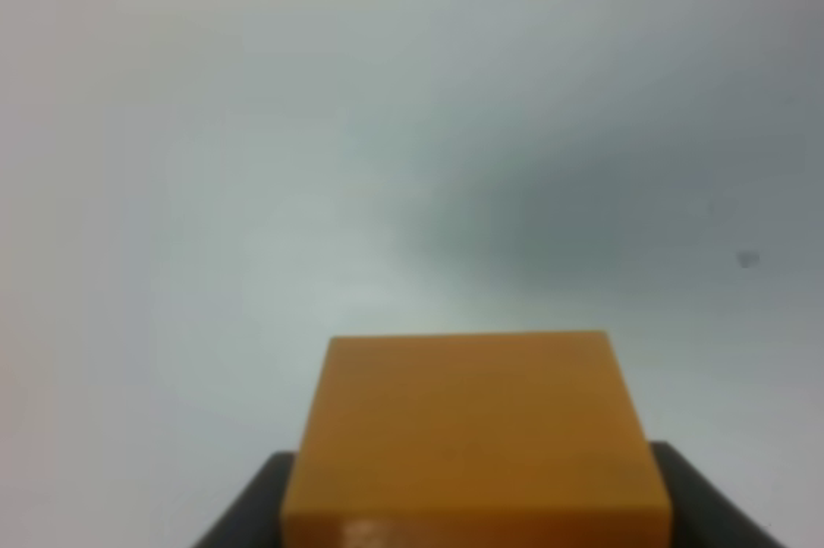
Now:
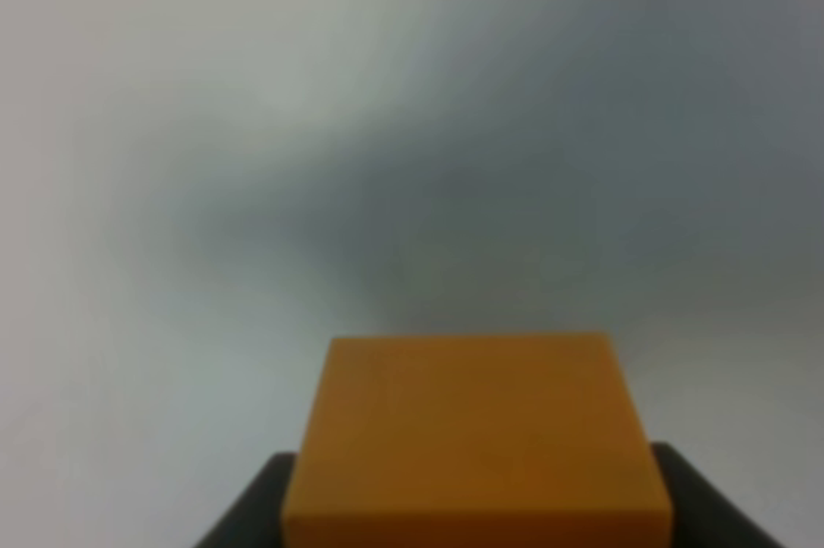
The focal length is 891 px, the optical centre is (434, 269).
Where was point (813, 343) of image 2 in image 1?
out of view
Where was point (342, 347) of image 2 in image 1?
moved
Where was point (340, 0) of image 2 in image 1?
out of view
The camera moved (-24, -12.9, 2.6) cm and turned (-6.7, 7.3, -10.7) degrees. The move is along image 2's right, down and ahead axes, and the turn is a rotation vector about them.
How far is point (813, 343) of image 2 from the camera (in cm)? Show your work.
In image 1: out of view, so can't triangulate
Depth ≈ 17.3 cm
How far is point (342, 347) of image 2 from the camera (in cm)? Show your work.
In image 1: it moved, so can't triangulate
Depth ≈ 13.5 cm
